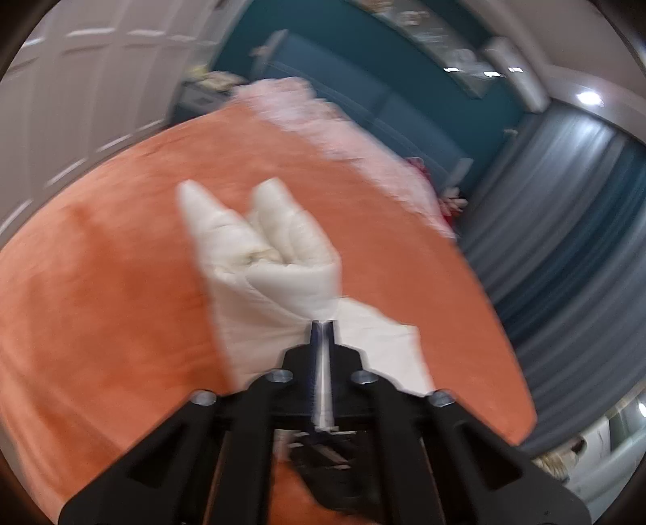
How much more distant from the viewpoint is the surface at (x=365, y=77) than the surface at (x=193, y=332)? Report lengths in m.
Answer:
1.14 m
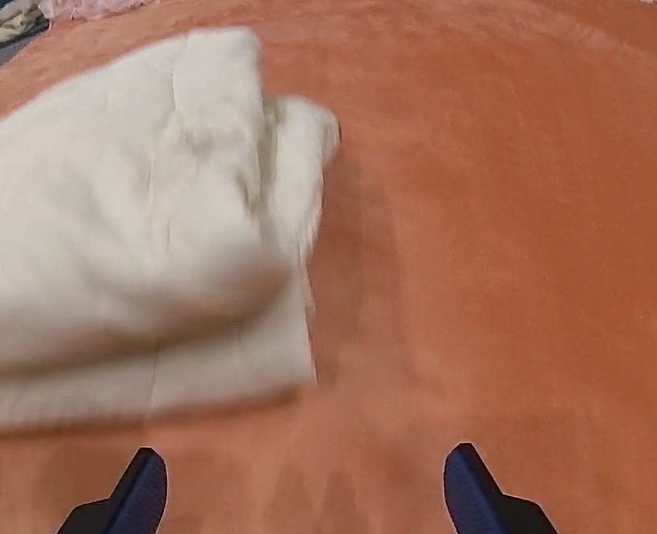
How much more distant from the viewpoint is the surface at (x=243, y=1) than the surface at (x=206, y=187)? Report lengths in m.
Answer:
0.75 m
